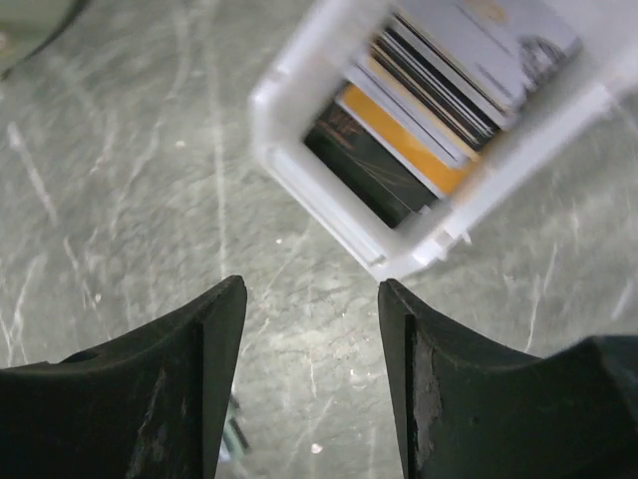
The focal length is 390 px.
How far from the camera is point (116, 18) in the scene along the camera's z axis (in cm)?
29.7

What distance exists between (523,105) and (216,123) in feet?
0.676

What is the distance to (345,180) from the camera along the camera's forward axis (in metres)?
0.257

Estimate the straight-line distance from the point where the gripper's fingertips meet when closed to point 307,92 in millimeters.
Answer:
117

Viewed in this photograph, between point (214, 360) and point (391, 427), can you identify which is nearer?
point (214, 360)

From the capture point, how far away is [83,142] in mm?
331

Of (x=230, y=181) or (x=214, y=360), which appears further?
(x=230, y=181)

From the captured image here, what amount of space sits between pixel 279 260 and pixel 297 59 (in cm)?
15.6

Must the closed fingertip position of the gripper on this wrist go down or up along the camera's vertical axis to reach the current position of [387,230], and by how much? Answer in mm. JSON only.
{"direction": "up", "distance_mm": 21}

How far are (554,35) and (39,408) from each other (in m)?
0.250

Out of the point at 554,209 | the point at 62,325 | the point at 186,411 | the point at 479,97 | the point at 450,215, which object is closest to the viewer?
the point at 186,411

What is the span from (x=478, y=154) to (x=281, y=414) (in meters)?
0.259

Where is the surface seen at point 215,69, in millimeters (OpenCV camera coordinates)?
(-80, -121, 283)

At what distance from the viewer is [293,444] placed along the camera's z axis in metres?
0.337

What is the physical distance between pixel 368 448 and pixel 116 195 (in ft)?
0.978

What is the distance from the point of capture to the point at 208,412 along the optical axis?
9.9 cm

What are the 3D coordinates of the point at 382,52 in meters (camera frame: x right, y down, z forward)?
(0.032, -0.105, 0.223)

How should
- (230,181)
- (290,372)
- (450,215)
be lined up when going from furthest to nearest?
(290,372), (230,181), (450,215)

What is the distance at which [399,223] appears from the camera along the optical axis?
257mm

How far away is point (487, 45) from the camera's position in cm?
20.8

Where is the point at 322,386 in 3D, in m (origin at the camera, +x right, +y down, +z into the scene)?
(-0.003, 0.121, 0.315)

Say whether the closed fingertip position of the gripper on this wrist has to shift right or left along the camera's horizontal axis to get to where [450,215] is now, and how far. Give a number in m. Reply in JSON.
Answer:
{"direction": "right", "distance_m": 0.062}

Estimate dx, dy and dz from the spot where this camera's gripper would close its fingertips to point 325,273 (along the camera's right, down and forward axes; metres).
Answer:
(0.002, 0.011, 0.143)

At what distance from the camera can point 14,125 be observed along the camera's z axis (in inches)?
13.72

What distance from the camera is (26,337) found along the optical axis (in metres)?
0.406

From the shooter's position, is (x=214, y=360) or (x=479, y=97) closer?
(x=214, y=360)

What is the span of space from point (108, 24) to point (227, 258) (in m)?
0.203
